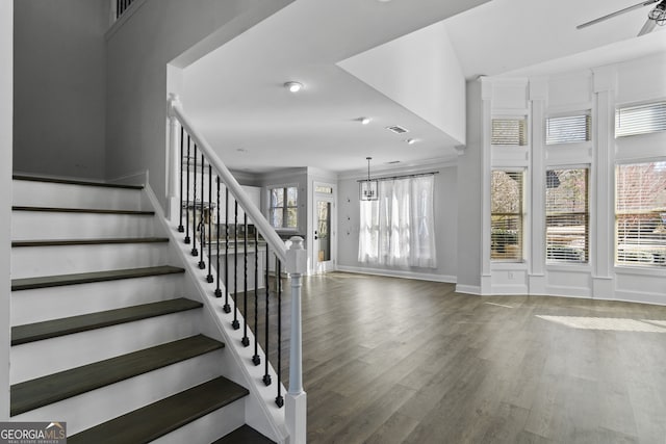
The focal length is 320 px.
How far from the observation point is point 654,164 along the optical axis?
4918 mm

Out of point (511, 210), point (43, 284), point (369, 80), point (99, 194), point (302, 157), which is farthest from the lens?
point (302, 157)

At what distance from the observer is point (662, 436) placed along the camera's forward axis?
5.97 ft

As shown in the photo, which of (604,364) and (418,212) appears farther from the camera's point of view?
(418,212)

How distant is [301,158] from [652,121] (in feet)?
19.3

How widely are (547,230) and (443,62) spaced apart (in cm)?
334

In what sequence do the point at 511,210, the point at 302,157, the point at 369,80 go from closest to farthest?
1. the point at 369,80
2. the point at 511,210
3. the point at 302,157

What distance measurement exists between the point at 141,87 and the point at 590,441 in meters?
4.08

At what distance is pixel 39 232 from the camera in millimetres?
1940

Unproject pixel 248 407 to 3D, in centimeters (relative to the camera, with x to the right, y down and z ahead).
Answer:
(-43, 95, 166)

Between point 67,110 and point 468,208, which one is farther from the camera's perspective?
point 468,208

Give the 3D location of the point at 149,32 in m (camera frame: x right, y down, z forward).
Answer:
(-1.60, -1.65, 2.82)

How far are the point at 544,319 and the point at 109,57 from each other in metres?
5.91

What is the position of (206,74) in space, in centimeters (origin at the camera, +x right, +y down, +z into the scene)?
(-116, -136, 298)

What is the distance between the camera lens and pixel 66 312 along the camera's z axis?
5.37ft

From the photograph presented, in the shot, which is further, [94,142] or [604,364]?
[94,142]

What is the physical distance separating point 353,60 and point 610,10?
3566 millimetres

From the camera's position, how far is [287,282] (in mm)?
6613

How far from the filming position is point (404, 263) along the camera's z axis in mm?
7445

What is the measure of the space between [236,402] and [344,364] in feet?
4.09

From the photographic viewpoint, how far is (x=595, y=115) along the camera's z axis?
5.29 meters

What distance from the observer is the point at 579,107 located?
5.37 meters

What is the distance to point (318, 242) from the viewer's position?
8.38 m
